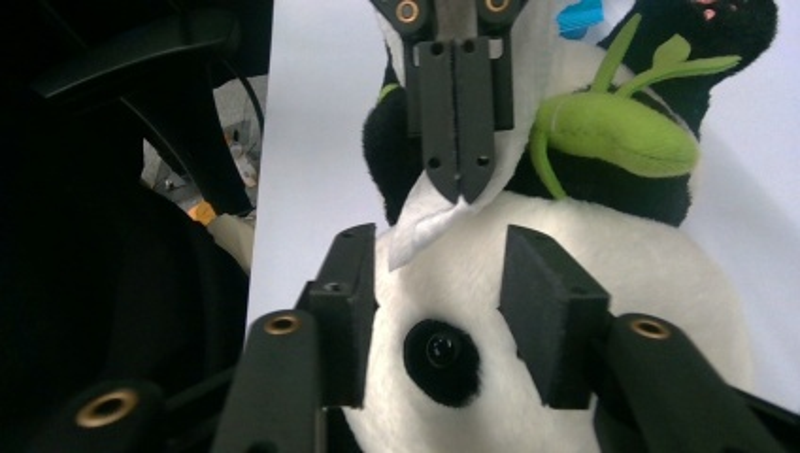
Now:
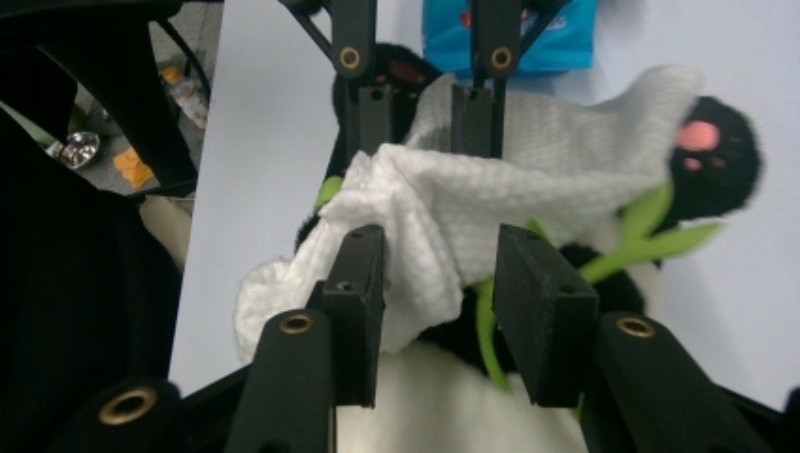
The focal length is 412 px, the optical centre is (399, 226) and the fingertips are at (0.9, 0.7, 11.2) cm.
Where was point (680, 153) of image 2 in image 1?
[695, 8]
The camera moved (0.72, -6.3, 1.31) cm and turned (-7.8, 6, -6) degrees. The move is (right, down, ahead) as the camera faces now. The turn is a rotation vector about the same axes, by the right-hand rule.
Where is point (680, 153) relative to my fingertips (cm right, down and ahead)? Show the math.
Same point in image 1: (695, 8)
Lens distortion: small
With the camera's turn undone = (695, 8) rotated by (7.8, -6, 6) degrees = (677, -19)
Parallax in y = -19 − 153 = -172 px
Pixels from centre = -19 − 226 = -245 px
Depth = (focal length × move down − pixels from centre × move ahead) / parallax = (412 × (-6.3) − (-245) × 1.31) / (-172) = (-2595.6 − (-320.95)) / (-172) = -2274.65 / (-172) = 13.2 cm
Right of the camera = (x − centre x) × depth / focal length = (680 − 399) × 13.2 / 412 = 9.0 cm
Down from the camera = (y − centre y) × depth / focal length = (153 − 226) × 13.2 / 412 = -2.3 cm
Offset = (right, down, depth) − fingertips = (9.0, -2.3, 13.2) − (0.9, 0.7, 11.2) = (8.1, -3.0, 2.0) cm
Between the fingers? no
